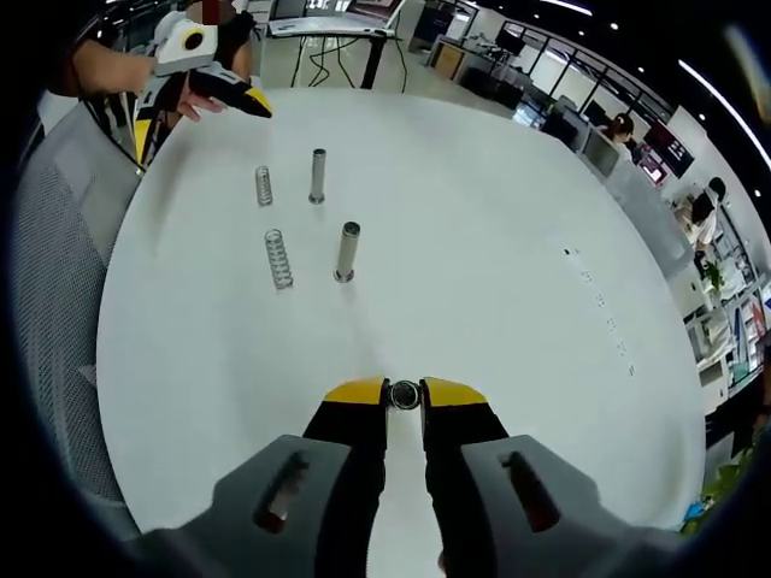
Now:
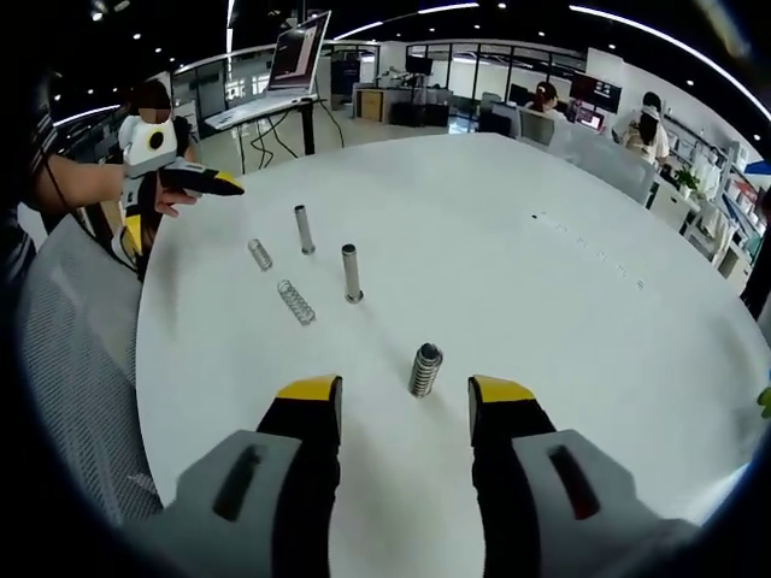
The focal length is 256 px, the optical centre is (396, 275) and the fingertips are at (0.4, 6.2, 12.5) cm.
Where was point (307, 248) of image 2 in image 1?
[315, 197]
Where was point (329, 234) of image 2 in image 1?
[344, 183]
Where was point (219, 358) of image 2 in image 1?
[183, 297]
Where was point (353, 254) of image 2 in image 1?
[355, 236]
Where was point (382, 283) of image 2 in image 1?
[380, 268]
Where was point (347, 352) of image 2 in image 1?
[316, 337]
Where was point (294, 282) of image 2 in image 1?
[285, 234]
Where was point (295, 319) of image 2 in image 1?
[271, 279]
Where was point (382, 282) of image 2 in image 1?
[380, 266]
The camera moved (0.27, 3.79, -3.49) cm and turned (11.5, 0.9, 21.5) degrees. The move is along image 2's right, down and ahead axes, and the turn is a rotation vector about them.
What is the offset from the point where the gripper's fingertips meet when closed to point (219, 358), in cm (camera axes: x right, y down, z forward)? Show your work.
Match in image 1: (183, 297)
Lens distortion: too large to triangulate
Depth by eye ~ 17.8 cm
Right of the camera ~ -15.7 cm
Down from the camera ~ 7.4 cm
From the fingertips = (right, down, depth) - fingertips = (-15.7, 7.4, 17.8) - (0.4, 6.2, 12.5) = (-16.1, 1.2, 5.3) cm
Would the fingertips close on that exact spot? no
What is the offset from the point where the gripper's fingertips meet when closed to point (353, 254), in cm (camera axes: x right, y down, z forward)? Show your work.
Match in image 1: (355, 236)
Lens distortion: small
Corrected for the turn = (355, 236) rotated by (-11.5, -0.9, -21.5) degrees = (349, 305)
Parallax in y = 305 - 254 = 51 px
Pixels from centre = 305 - 275 = 30 px
Depth = (focal length * move down - pixels from centre * move ahead) / parallax = (256 * 3.79 - 30 * (-3.49)) / 51 = (970.24 - (-104.7)) / 51 = 1074.94 / 51 = 21.1 cm
Right of the camera = (x - centre x) * depth / focal length = (353 - 396) * 21.1 / 256 = -3.5 cm
Down from the camera = (y - centre y) * depth / focal length = (254 - 275) * 21.1 / 256 = -1.7 cm
From the fingertips = (right, down, depth) - fingertips = (-3.5, -1.7, 21.1) - (0.4, 6.2, 12.5) = (-3.9, -7.9, 8.6) cm
Would the fingertips close on that exact spot? no
